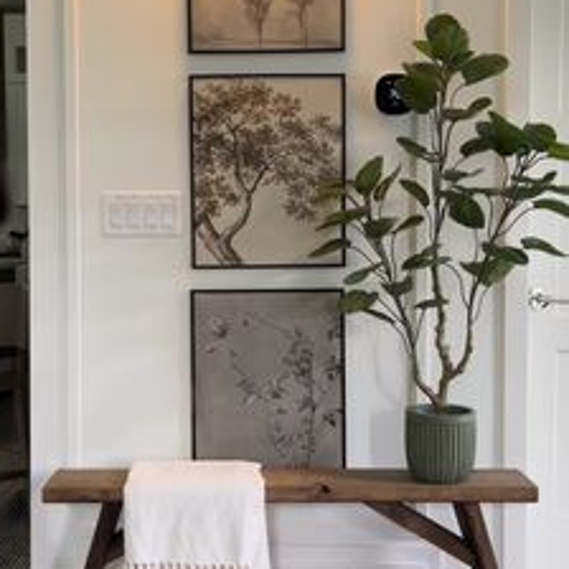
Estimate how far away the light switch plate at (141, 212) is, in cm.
285.5
